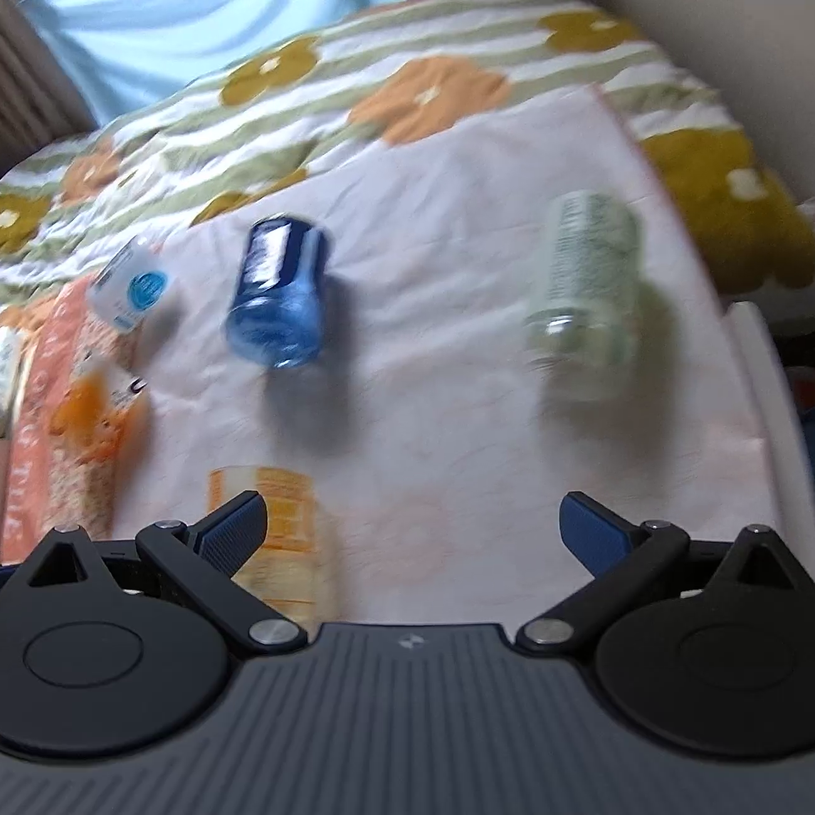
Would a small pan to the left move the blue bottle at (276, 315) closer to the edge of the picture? no
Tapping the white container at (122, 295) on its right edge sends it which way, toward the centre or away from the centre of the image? away from the centre
